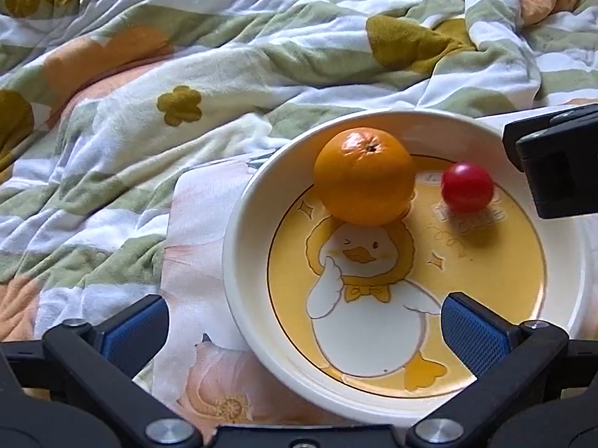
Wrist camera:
Which is the smaller physical object here, the red fruit located at (x=465, y=183) or the orange located at (x=363, y=169)? Answer in JSON.
Answer: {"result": "red fruit"}
To place the orange located at (x=363, y=169) at the red fruit located at (x=465, y=183), which direction across the image would it travel, left or right? Answer in JSON.
Answer: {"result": "right"}
Does the white plate located at (x=434, y=134) need moving right or left to be centred horizontally in the frame? Answer in JSON.
Answer: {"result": "left"}
